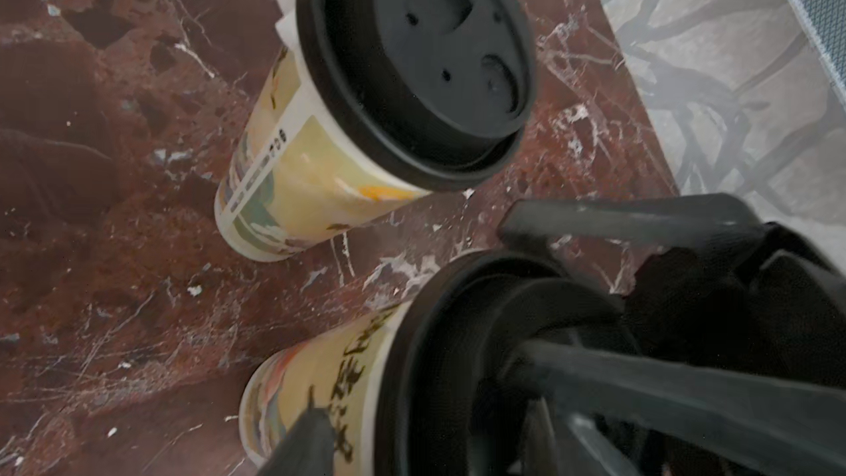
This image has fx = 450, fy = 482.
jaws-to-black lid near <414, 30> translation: 0.4cm left, 6.6cm up, 6.5cm forward
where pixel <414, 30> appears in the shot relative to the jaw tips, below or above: above
